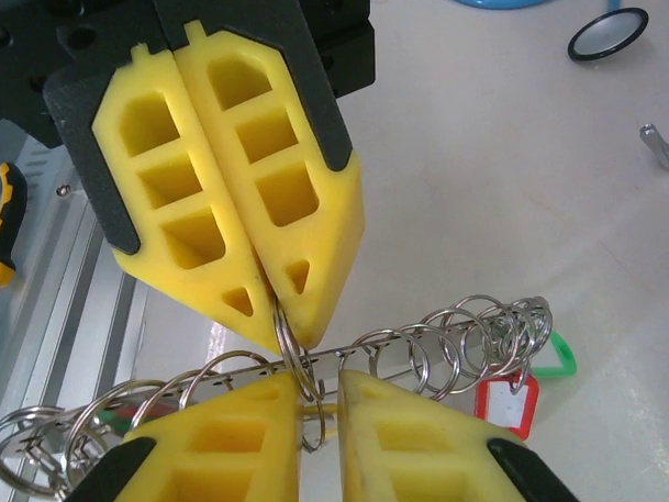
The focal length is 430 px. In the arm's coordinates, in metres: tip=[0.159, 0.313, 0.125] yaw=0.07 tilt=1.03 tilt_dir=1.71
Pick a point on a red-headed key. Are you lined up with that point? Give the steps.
Red-headed key: at (506, 403)
Going straight down, the gripper lands at: (348, 452)
Error right in the image ≈ 0.063 m
Error up in the image ≈ 0.014 m
Image right, in the arm's axes = (cos(yaw), sin(yaw)) = (cos(0.07), sin(0.07)) = (0.998, 0.070)
Image up, in the arm's axes = (-sin(yaw), cos(yaw)) = (-0.070, 0.998)
Move = error right × image right + error up × image up = 0.063 × (0.998, 0.070) + 0.014 × (-0.070, 0.998) = (0.062, 0.018) m
New position = tip + move = (0.159, 0.313) + (0.062, 0.018) = (0.221, 0.331) m
Distance to move = √(0.062² + 0.018²) = 0.065 m
Lined up (within 0.02 m)? 0.065 ≥ 0.02, so no
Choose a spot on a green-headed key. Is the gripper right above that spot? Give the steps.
Green-headed key: at (557, 355)
Going straight down, the gripper lands at: (348, 452)
Error right in the image ≈ 0.095 m
Error up in the image ≈ 0.037 m
Image right, in the arm's axes = (cos(yaw), sin(yaw)) = (cos(0.07), sin(0.07)) = (0.998, 0.070)
Image up, in the arm's axes = (-sin(yaw), cos(yaw)) = (-0.070, 0.998)
Move = error right × image right + error up × image up = 0.095 × (0.998, 0.070) + 0.037 × (-0.070, 0.998) = (0.092, 0.044) m
New position = tip + move = (0.159, 0.313) + (0.092, 0.044) = (0.251, 0.357) m
Distance to move = √(0.092² + 0.044²) = 0.102 m
Lined up (within 0.02 m)? 0.102 ≥ 0.02, so no
